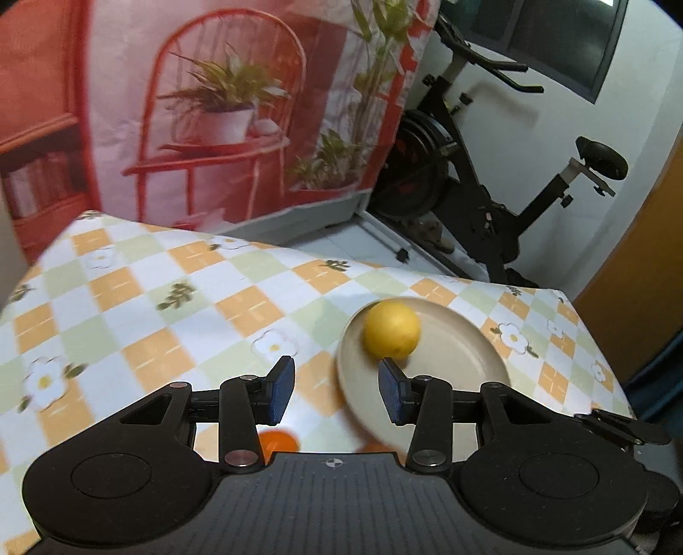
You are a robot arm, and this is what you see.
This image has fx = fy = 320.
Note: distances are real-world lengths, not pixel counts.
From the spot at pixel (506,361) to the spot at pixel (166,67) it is 0.773 meters.
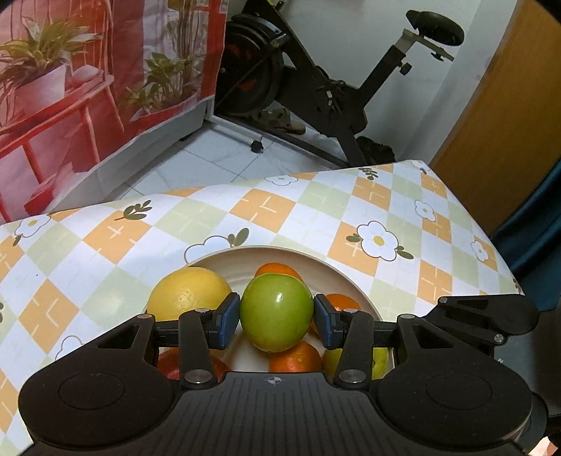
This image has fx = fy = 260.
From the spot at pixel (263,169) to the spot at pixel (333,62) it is 0.628 meters.
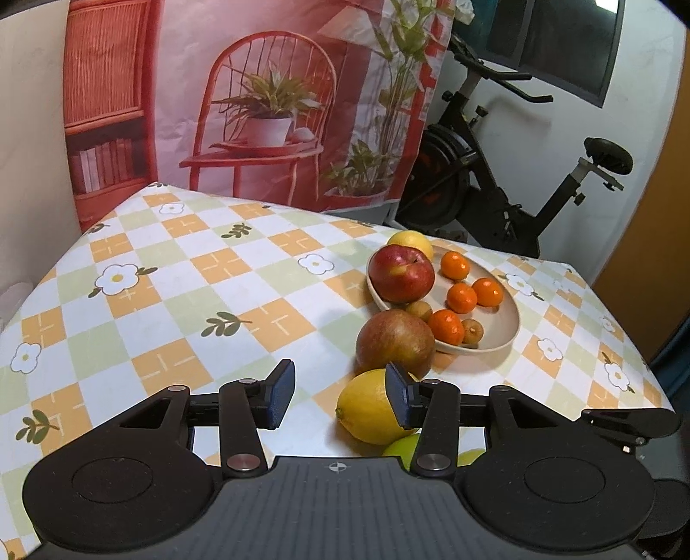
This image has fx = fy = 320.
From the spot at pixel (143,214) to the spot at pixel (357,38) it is 0.792 meters.
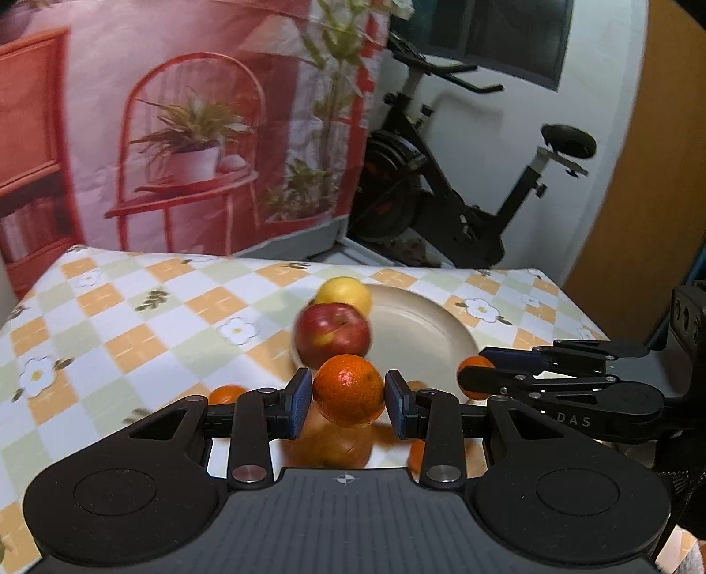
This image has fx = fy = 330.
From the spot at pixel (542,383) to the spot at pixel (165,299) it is 0.393 meters.
